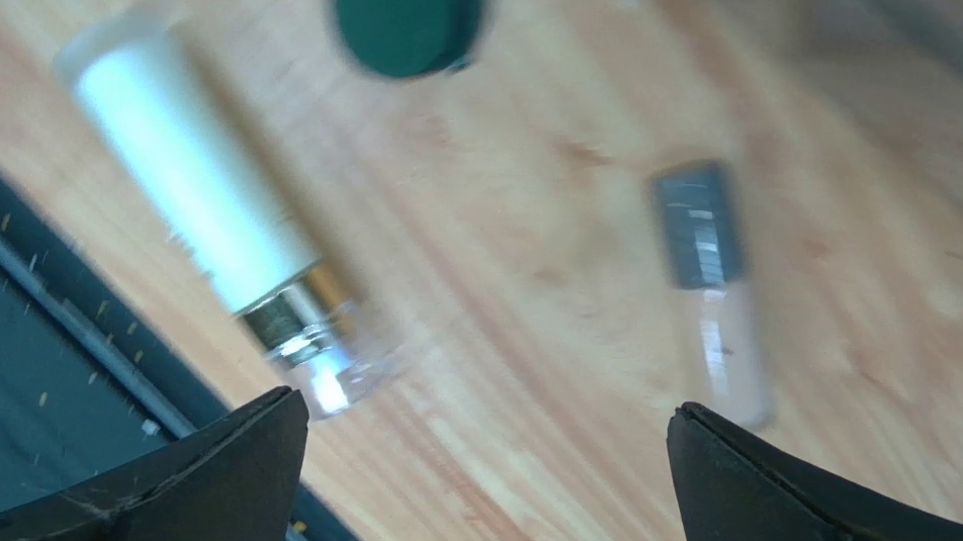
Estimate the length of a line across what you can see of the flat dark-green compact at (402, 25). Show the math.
True size ≈ 5.7 cm
Edges: (335, 25), (482, 25)
Size in the image = 482 − 335 = 147 px
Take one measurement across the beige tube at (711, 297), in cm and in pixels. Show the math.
True size ≈ 2.7 cm
Edges: (682, 304), (751, 290)
Size in the image = √((751 − 682)² + (304 − 290)²) = 70 px
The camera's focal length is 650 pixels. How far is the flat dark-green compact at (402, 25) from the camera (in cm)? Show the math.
Depth = focal length × true size ÷ size in the image = 650 × 5.7 ÷ 147 = 25.2 cm
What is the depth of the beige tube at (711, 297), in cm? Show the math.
Depth = focal length × true size ÷ size in the image = 650 × 2.7 ÷ 70 = 25.1 cm
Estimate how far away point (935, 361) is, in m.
0.296
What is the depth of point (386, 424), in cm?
31.6
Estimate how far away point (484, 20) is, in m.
0.256
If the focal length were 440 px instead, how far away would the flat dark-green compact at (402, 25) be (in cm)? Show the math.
Depth = focal length × true size ÷ size in the image = 440 × 5.7 ÷ 147 = 17.1 cm
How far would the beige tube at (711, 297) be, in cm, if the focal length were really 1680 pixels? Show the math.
Depth = focal length × true size ÷ size in the image = 1680 × 2.7 ÷ 70 = 64.8 cm
